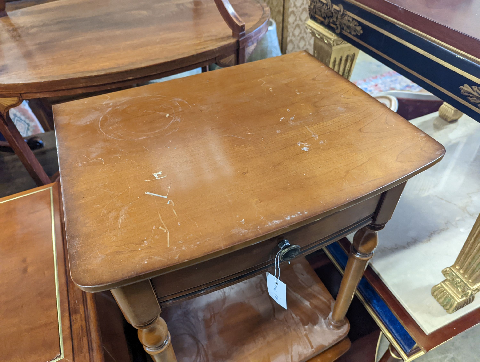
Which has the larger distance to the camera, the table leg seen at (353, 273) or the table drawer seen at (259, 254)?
The table leg.

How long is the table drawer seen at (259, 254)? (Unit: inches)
12.1 in.

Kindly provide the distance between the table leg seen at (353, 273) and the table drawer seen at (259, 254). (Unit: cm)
23.1 cm.

